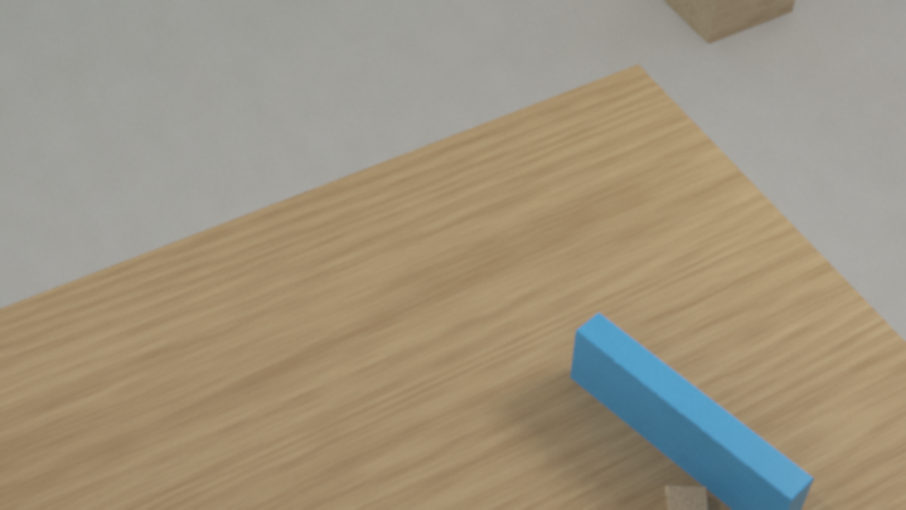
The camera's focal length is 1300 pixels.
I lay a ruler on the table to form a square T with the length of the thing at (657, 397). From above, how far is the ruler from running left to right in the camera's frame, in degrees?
44
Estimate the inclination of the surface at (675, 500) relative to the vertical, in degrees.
89
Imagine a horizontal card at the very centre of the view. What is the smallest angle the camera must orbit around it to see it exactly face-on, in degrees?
41
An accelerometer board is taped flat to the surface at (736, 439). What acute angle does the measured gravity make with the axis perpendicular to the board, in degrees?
0
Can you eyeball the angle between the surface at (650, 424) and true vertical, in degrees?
0
